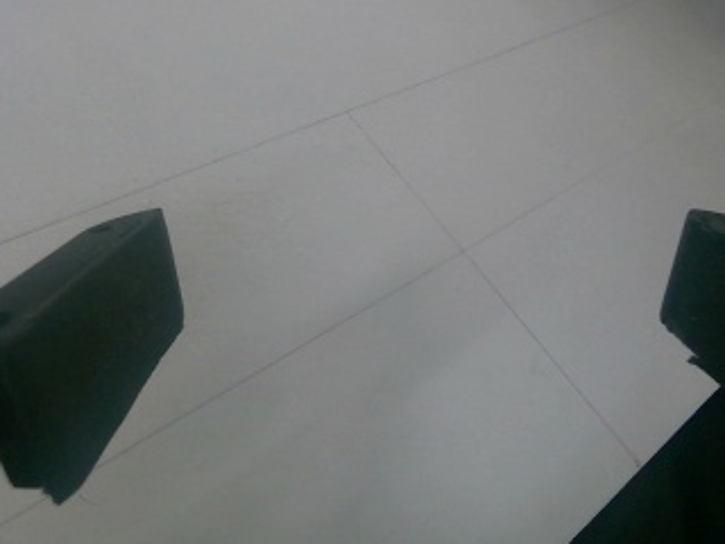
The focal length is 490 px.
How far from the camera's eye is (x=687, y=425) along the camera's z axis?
0.19 metres

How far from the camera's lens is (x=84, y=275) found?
0.220 ft

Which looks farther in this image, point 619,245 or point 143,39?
point 143,39

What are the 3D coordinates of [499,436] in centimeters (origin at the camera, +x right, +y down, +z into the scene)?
(5.0, 6.0, 17.7)

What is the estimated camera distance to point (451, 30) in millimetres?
286

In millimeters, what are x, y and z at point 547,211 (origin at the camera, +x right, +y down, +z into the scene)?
(89, -29, 231)

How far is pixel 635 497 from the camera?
0.17 metres

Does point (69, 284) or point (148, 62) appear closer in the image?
point (69, 284)

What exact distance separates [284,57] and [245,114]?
45 mm

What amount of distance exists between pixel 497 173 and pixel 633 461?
0.454 feet

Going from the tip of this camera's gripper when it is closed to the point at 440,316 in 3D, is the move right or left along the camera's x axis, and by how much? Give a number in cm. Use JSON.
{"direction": "right", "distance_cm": 2.1}

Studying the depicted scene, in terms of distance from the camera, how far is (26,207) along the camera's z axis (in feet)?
0.65

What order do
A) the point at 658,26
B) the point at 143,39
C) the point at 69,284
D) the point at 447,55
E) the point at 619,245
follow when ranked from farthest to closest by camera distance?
the point at 658,26
the point at 447,55
the point at 143,39
the point at 619,245
the point at 69,284

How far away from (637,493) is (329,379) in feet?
0.40

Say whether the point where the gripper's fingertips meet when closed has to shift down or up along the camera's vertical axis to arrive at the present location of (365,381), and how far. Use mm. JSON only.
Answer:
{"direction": "down", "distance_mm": 45}

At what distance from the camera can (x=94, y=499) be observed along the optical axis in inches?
6.01

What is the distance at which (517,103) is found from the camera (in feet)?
0.87

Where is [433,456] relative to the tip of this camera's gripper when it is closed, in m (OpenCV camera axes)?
(0.014, 0.069, 0.064)

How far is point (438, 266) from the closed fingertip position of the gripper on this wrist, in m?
0.10

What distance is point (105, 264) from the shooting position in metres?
0.07

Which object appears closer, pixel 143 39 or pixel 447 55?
pixel 143 39

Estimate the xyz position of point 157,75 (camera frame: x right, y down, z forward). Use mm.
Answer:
(-97, -94, 239)

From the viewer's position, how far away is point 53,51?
0.24 m

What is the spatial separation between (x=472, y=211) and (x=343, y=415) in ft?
0.36

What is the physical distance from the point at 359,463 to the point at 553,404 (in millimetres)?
79

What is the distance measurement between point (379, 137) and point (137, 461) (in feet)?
0.55

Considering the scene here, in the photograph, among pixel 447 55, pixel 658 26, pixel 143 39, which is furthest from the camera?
pixel 658 26
